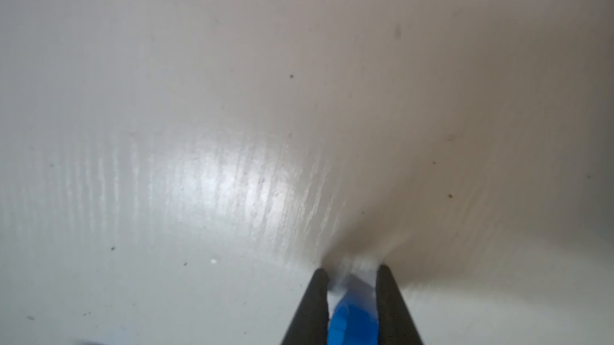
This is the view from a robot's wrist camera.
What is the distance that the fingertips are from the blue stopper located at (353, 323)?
1.2 centimeters from the fingertips.
